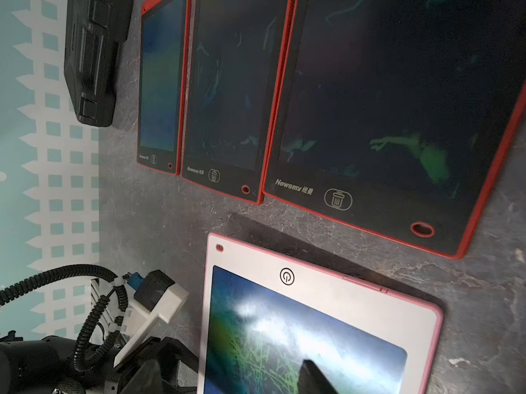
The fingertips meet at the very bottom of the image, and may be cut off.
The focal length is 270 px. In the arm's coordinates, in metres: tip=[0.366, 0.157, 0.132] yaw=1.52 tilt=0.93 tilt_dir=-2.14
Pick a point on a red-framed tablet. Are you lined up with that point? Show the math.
Red-framed tablet: pixel (174, 39)
Where the gripper would land if lowered vertically: (374, 308)
Offset right in the picture ≈ -0.249 m
Offset up in the picture ≈ 0.265 m
Picture right, in the arm's axes = (cos(yaw), sin(yaw)) = (cos(1.52), sin(1.52)) = (0.051, 0.999)
Picture up, in the arm's axes = (-sin(yaw), cos(yaw)) = (-0.999, 0.051)
Move = offset right · picture right + offset up · picture up = -0.249 · (0.051, 0.999) + 0.265 · (-0.999, 0.051) = (-0.277, -0.235) m
Target = tip + move = (0.366, 0.157) + (-0.277, -0.235) = (0.089, -0.078) m
Length of the move = √((-0.277)² + (-0.235)²) = 0.363 m
Lined up (within 0.02 m)? 0.363 ≥ 0.02, so no
